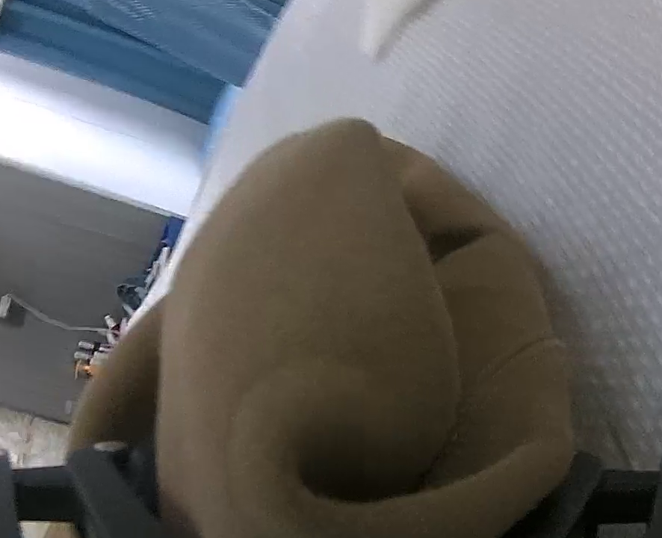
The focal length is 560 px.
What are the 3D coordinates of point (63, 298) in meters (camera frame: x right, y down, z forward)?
(-0.829, 0.084, 1.581)

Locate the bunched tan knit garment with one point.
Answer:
[361, 352]

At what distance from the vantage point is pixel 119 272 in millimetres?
1569

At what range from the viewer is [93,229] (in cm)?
146.8

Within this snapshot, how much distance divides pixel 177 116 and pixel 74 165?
755 millimetres

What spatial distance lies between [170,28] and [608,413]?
4.808 ft

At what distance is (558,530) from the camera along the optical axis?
70mm

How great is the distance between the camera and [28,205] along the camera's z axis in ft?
4.54

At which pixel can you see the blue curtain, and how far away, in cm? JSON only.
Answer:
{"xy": [144, 16], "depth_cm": 129.0}

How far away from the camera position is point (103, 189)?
1.47 meters

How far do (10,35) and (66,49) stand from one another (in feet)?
0.82

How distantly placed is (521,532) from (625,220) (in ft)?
0.33

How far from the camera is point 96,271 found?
1.55 meters

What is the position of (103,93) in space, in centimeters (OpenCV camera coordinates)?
(-91.4, -71.4, 203.0)

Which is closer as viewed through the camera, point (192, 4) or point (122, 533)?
point (122, 533)

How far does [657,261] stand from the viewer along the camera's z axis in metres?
0.13

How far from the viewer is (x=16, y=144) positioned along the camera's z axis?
1.44 metres
